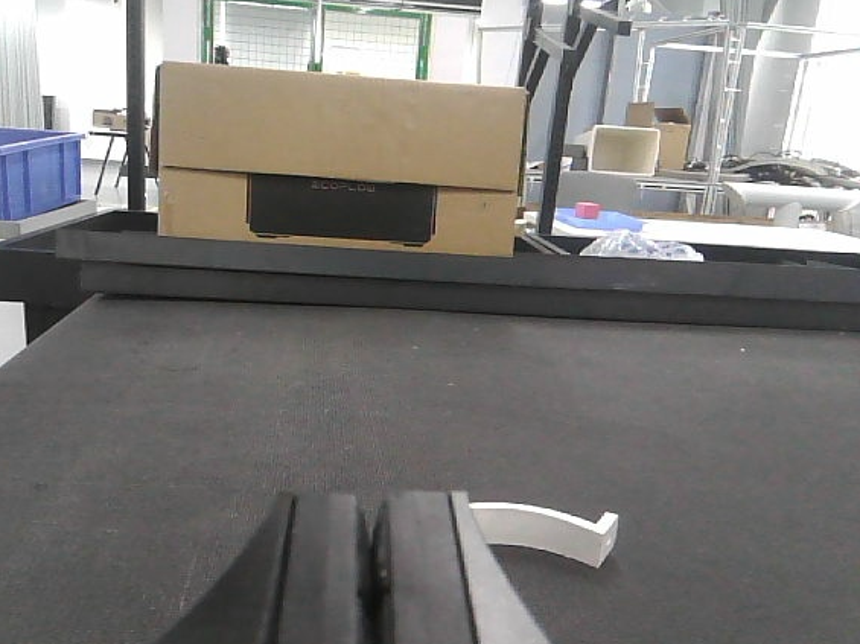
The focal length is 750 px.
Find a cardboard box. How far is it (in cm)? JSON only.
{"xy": [274, 156], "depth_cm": 92.9}
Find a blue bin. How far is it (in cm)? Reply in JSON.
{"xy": [25, 171], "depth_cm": 150.8}
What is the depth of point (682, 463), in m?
0.574
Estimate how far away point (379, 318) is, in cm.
91.5
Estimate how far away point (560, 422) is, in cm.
63.4
